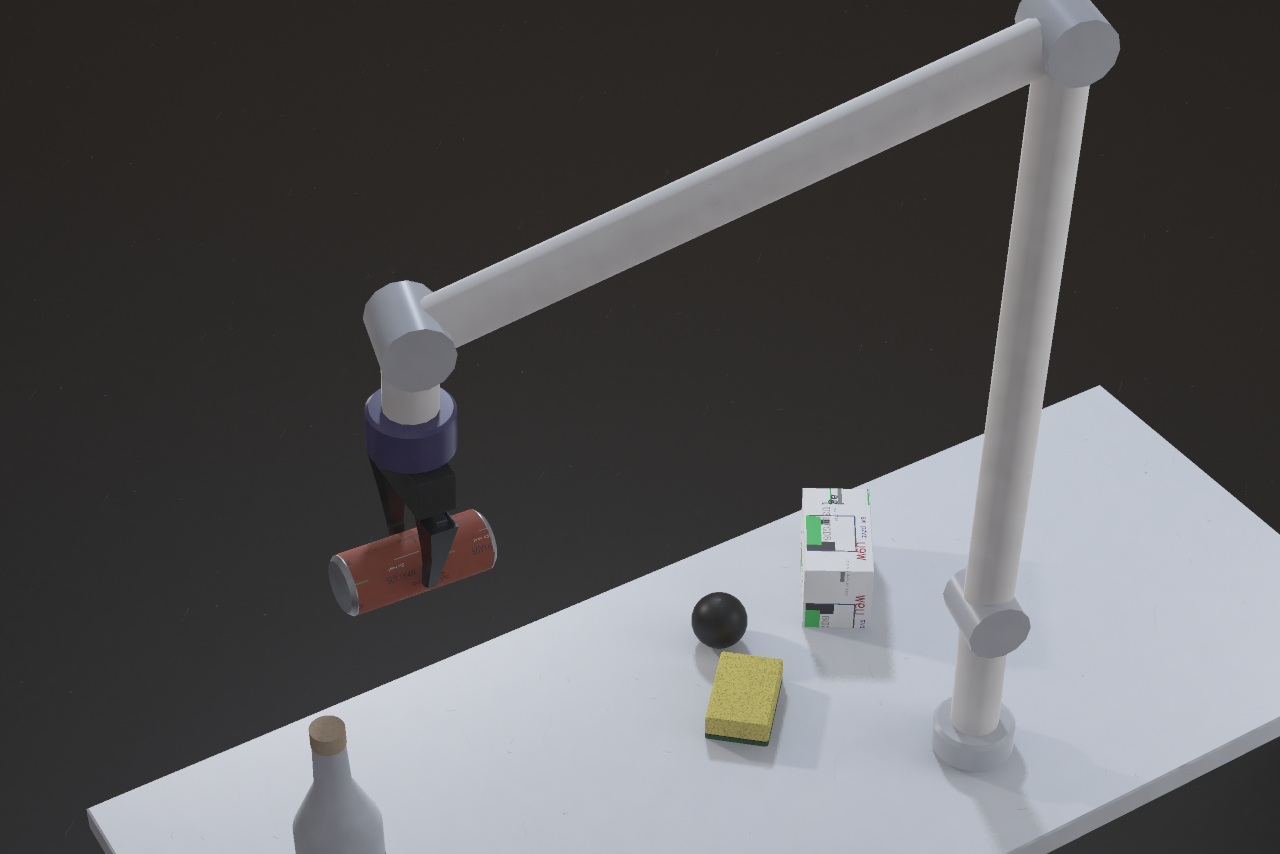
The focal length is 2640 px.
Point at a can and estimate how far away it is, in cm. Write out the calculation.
Position in the image: (402, 565)
Edges: (332, 589), (493, 535)
Size in the image = √((493 - 332)² + (589 - 535)²) = 170 px
Actual size ≈ 14.1 cm
Depth = focal length · actual size / size in the image = 2640 · 14.1 / 170 = 219.0 cm
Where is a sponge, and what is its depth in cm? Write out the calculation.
Position in the image: (744, 699)
Edges: (711, 692), (776, 705)
Size in the image = √((776 - 711)² + (705 - 692)²) = 66 px
Actual size ≈ 6.4 cm
Depth = focal length · actual size / size in the image = 2640 · 6.4 / 66 = 256.0 cm
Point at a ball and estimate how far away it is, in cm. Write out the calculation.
Position in the image: (719, 620)
Edges: (691, 620), (747, 620)
Size in the image = 747 - 691 = 56 px
Actual size ≈ 5.6 cm
Depth = focal length · actual size / size in the image = 2640 · 5.6 / 56 = 264.0 cm
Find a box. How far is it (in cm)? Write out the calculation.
Position in the image: (836, 558)
Edges: (837, 489), (837, 627)
Size in the image = 627 - 489 = 138 px
Actual size ≈ 14.6 cm
Depth = focal length · actual size / size in the image = 2640 · 14.6 / 138 = 279.3 cm
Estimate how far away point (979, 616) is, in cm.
240.1
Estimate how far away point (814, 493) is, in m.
2.720
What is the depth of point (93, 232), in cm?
449.8
